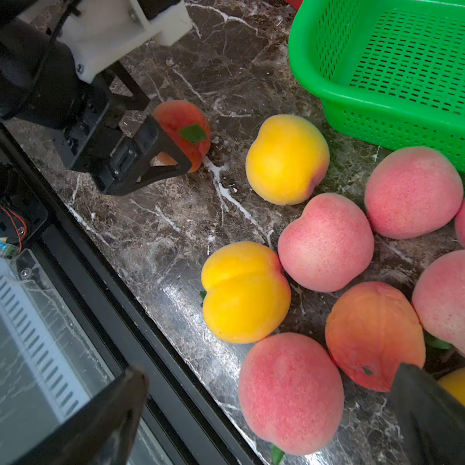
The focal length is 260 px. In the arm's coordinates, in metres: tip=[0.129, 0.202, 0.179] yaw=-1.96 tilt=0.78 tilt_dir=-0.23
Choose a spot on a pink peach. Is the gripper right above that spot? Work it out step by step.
Pink peach: at (289, 396)
Where the gripper would land: (295, 347)
Offset right in the image ≈ -0.003 m
Offset up in the image ≈ -0.028 m
Image right, in the arm's axes = (cos(yaw), sin(yaw)) = (cos(-1.96), sin(-1.96)) = (-0.379, -0.925)
Image up, in the arm's axes = (-sin(yaw), cos(yaw)) = (0.925, -0.379)
Move = offset right × image right + offset up × image up = -0.003 × (-0.379, -0.925) + (-0.028) × (0.925, -0.379) = (-0.025, 0.013) m
Target = tip + move = (0.129, 0.202) + (-0.025, 0.013) = (0.104, 0.215) m
Length of the move = √((-0.025)² + 0.013²) = 0.028 m
Lined up (within 0.02 m)? 0.028 ≥ 0.02, so no
